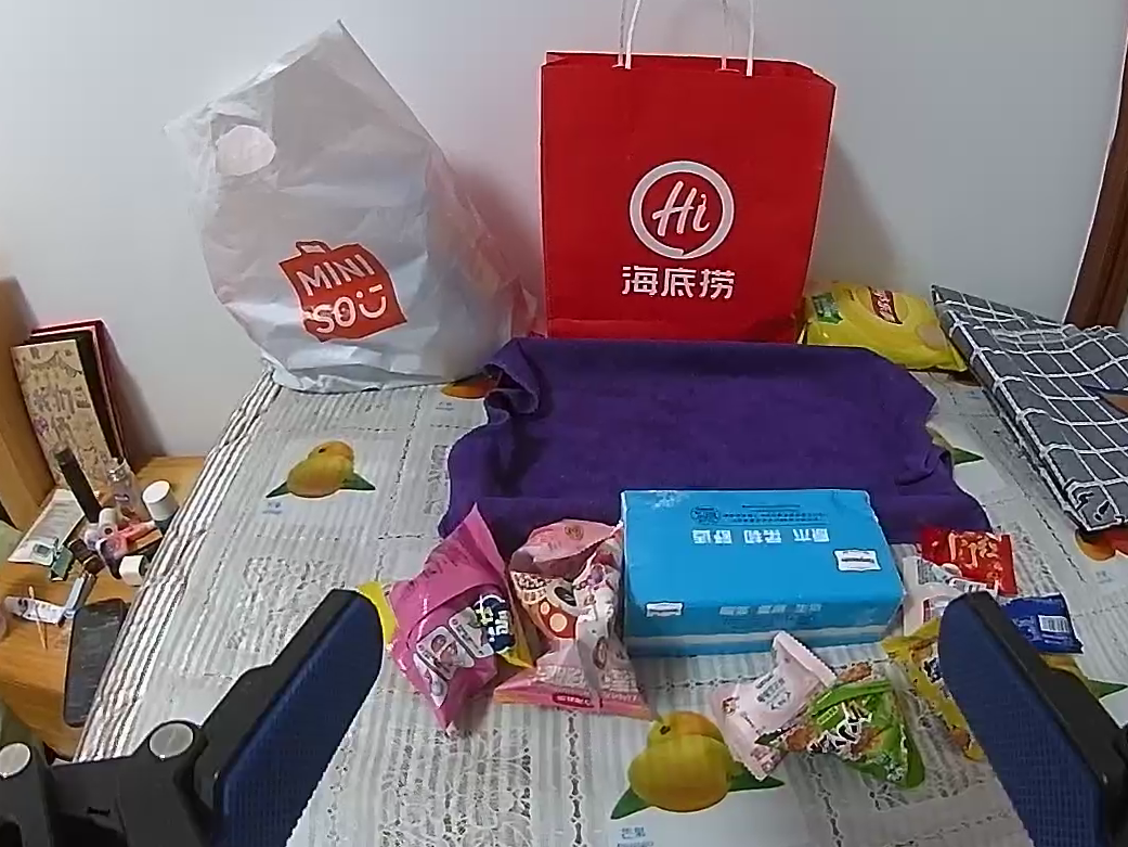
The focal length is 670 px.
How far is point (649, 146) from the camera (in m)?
0.489
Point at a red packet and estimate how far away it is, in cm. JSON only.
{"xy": [975, 555], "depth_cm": 40.7}
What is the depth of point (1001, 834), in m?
0.263
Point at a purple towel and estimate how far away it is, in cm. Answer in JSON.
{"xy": [591, 419], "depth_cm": 53.6}
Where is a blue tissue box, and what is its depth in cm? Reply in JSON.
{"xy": [723, 570], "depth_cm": 34.5}
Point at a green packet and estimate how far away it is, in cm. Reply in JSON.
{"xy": [855, 722], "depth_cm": 28.5}
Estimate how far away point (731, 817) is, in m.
0.279
